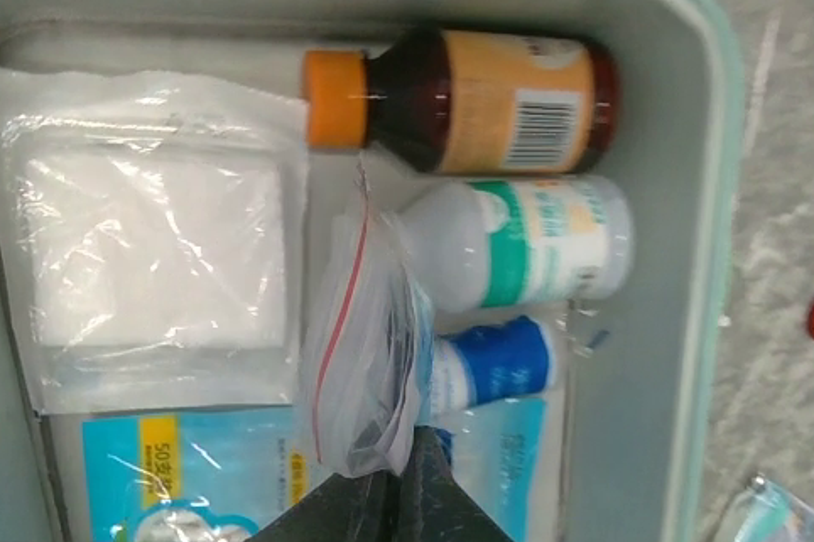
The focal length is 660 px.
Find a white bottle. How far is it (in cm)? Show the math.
Pixel: (492, 243)
Edges: (512, 181), (524, 303)
Span in pixels = √((524 - 512)² + (303 - 181)²) = 123 px
True span ≈ 4.2 cm
Distance from the camera = focal length · true span / span in pixels = 660 · 4.2 / 123 = 22.5 cm
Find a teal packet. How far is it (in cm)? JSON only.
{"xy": [188, 476], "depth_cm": 23.7}
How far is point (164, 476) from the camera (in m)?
0.235
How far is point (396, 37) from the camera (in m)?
0.214
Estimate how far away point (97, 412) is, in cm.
22.5
